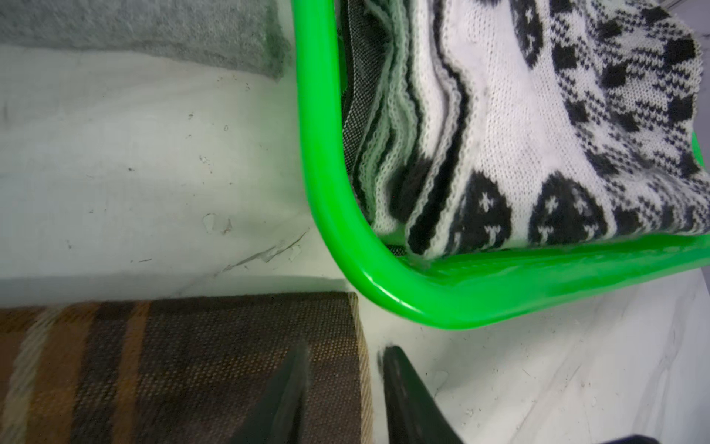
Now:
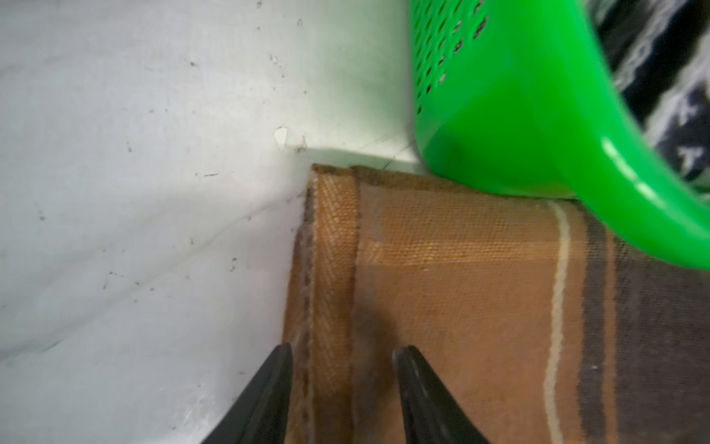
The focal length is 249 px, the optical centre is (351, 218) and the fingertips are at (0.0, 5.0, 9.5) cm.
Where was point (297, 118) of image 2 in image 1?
[223, 205]
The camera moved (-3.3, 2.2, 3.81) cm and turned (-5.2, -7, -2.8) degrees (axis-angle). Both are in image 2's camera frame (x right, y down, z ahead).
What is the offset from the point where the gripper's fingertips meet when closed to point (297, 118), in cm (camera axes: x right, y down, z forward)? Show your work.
Match in image 1: (223, 205)
Lens distortion: small, but non-square pixels can throw off triangulation
Depth by eye ≈ 12.8 cm
Right of the camera ≈ -2.8 cm
Down from the camera ≈ -4.8 cm
From the fingertips = (right, down, depth) − fingertips = (-2.8, -4.8, 12.8) − (0.0, 5.0, 9.5) = (-2.8, -9.8, 3.3) cm
Between the fingers? no
